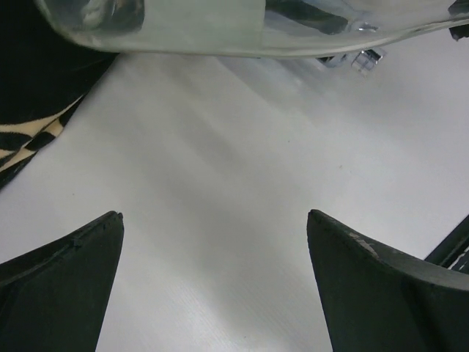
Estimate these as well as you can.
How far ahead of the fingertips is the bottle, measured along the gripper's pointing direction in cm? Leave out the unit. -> 10.2
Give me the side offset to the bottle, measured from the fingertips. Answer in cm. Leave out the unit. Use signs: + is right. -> -0.4
